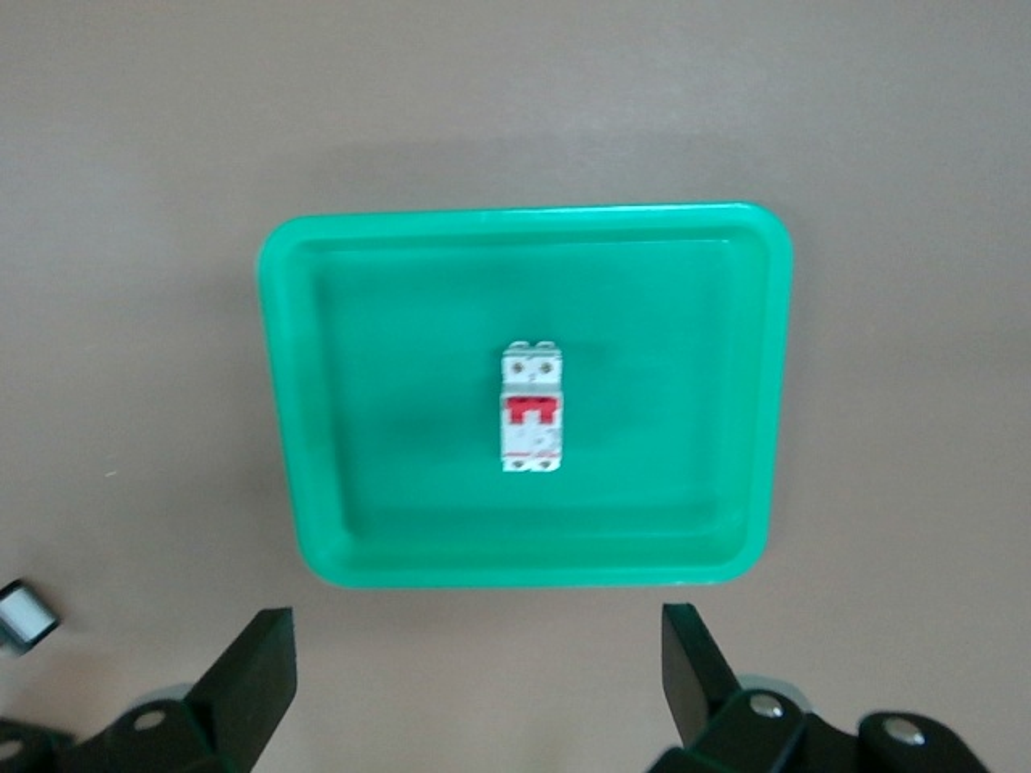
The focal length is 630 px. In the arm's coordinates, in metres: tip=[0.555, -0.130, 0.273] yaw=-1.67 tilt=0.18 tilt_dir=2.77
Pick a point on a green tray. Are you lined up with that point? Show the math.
Green tray: at (395, 313)
Going straight down, the gripper lands at: (515, 380)
Offset right in the image: about -0.084 m
Offset up in the image: about 0.034 m
Image right, in the arm's axes = (cos(yaw), sin(yaw)) = (cos(-1.67), sin(-1.67)) = (-0.099, -0.995)
Image up, in the arm's axes = (-sin(yaw), cos(yaw)) = (0.995, -0.099)
Move = offset right * image right + offset up * image up = -0.084 * (-0.099, -0.995) + 0.034 * (0.995, -0.099) = (0.042, 0.080) m
New position = tip + move = (0.555, -0.130) + (0.042, 0.080) = (0.597, -0.050) m
Distance to move = sqrt(0.042^2 + 0.080^2) = 0.090 m
Lined up (within 0.02 m)? 0.090 >= 0.02, so no
